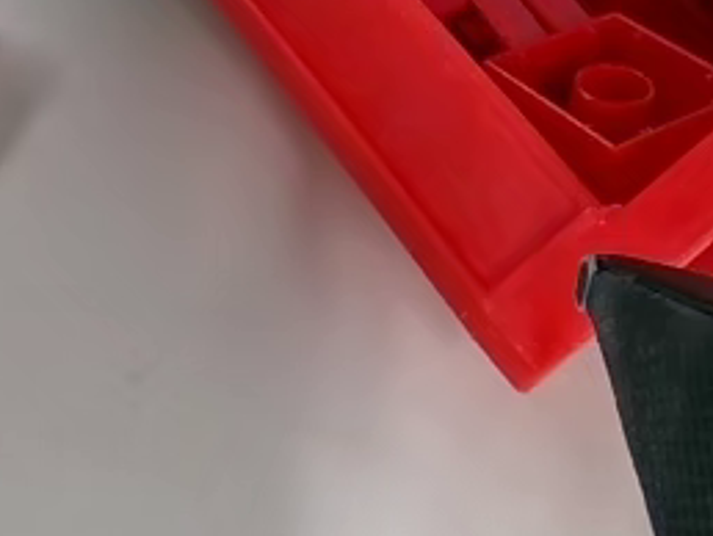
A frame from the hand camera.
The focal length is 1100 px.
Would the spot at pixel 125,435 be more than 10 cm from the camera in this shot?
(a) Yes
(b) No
(a) Yes
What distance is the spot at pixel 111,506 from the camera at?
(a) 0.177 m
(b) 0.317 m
(a) 0.177 m
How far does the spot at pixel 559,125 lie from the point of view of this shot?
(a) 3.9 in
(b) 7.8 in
(b) 7.8 in
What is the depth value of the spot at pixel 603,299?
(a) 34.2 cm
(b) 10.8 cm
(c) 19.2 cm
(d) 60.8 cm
(b) 10.8 cm
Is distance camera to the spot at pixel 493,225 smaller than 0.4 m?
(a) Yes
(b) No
(a) Yes
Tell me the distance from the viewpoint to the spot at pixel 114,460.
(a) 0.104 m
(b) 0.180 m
(b) 0.180 m
